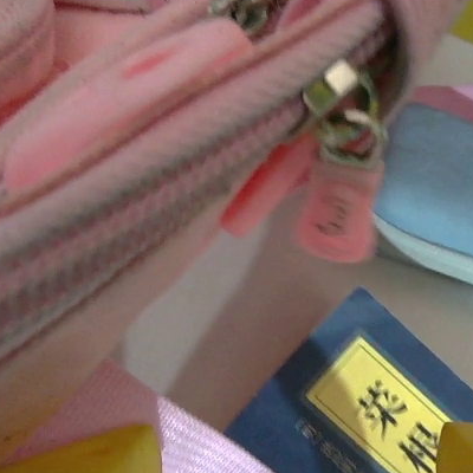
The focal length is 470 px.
**Please report the left/right offset of the blue book at (384, 431) from the gripper. [millimeters]**
Probably 33 millimeters to the right.

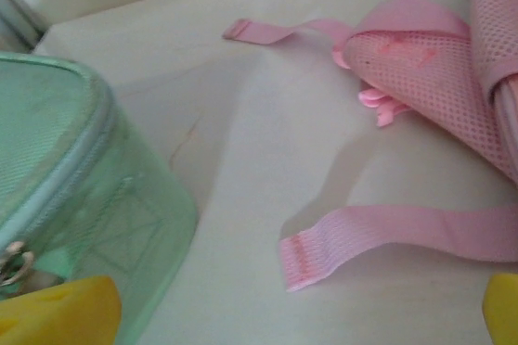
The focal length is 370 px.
**Please report the left/right offset of the mint-green case at (61, 178) from the gripper. [millimeters]**
Probably 82 millimeters to the left.

